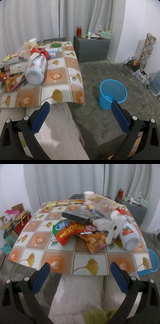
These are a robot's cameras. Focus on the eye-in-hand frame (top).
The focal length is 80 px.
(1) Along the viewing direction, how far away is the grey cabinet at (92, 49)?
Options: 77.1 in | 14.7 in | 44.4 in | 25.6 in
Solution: 44.4 in
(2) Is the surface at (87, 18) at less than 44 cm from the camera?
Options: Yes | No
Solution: No
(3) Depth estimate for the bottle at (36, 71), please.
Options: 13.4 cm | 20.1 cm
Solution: 20.1 cm
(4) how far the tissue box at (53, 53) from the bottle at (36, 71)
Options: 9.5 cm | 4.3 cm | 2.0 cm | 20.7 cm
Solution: 20.7 cm
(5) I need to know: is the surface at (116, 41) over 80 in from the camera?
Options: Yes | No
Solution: No
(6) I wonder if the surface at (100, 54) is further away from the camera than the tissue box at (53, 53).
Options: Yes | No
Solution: Yes
